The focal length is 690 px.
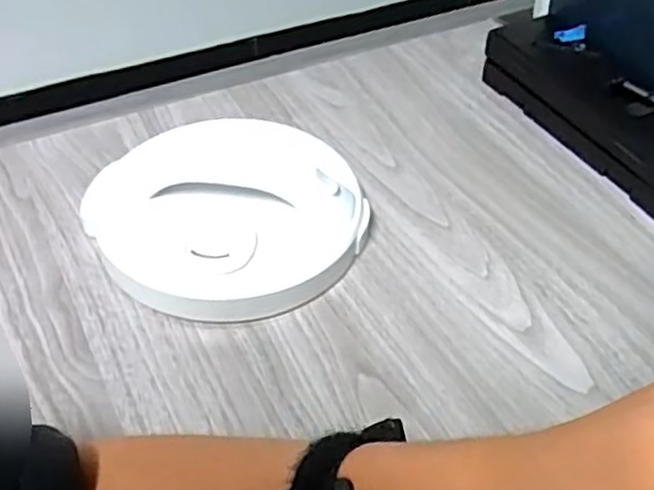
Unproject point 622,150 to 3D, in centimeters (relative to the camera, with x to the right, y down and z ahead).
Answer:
(25.6, -8.2, 58.8)

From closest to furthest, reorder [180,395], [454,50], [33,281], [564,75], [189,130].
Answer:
[180,395], [33,281], [189,130], [564,75], [454,50]

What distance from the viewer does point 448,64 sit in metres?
0.713

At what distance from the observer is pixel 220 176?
0.514m

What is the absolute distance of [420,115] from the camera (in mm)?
647

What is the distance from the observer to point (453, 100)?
67.1 cm

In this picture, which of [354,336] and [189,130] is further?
[189,130]

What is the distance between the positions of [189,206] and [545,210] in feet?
0.941

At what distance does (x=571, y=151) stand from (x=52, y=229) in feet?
1.483

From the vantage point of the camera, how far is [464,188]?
0.585m

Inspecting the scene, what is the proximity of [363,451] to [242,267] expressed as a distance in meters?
0.237

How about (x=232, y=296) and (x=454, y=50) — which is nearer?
(x=232, y=296)

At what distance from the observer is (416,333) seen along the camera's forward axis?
1.572 feet

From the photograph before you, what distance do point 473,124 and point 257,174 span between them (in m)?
0.240

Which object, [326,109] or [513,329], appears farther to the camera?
[326,109]

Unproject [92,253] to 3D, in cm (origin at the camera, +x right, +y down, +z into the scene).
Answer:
(-17.4, 0.6, 52.1)

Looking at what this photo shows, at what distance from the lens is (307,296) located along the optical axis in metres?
0.488

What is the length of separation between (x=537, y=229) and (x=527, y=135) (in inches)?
5.30

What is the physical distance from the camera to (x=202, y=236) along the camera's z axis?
1.601 feet

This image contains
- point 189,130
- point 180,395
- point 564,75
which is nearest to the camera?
point 180,395

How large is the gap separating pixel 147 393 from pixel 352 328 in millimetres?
143

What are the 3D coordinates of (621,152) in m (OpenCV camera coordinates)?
(0.256, -0.080, 0.589)

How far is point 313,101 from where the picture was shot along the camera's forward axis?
2.136ft
